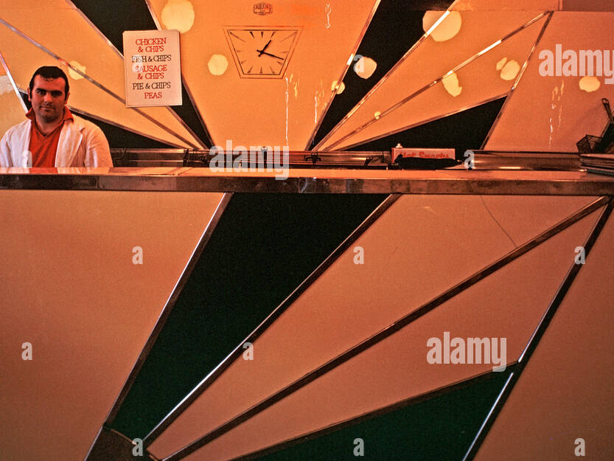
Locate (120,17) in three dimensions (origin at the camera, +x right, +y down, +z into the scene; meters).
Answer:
(-1.14, -1.30, 2.89)

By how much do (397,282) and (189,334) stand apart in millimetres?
510

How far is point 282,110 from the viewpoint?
3088 millimetres

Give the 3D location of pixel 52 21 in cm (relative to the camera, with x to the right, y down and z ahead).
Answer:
(-154, -127, 283)

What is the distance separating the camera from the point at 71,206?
1.15 metres

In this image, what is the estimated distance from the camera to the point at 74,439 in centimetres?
121

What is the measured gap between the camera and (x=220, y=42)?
9.71 feet

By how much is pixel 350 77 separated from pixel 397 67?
295mm

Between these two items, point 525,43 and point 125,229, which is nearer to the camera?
point 125,229

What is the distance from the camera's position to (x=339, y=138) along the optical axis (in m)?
3.16

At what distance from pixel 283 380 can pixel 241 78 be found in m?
2.23

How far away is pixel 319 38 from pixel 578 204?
216 centimetres

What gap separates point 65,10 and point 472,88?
2540 millimetres

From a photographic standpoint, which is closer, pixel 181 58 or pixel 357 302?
pixel 357 302

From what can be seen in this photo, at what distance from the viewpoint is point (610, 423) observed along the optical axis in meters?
1.32

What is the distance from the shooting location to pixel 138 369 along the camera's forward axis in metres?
1.20

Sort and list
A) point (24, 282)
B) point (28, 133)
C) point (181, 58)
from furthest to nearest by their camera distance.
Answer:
point (181, 58)
point (28, 133)
point (24, 282)

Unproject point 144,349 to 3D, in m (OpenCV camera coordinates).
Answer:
(-0.39, 0.28, 1.20)

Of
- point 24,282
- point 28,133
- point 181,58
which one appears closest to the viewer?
point 24,282

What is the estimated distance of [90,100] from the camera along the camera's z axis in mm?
2943

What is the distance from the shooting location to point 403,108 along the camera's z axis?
318cm

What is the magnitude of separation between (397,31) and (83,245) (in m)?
2.54

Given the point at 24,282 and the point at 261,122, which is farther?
the point at 261,122
